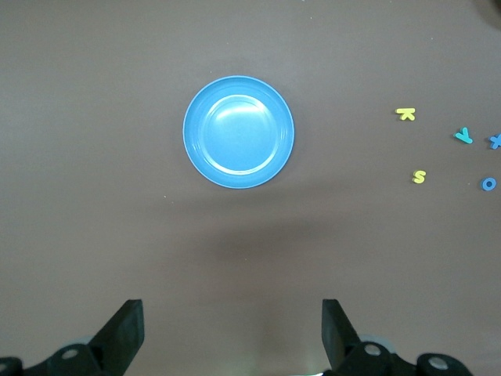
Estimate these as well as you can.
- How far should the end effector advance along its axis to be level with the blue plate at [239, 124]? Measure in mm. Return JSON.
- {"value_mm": 401}
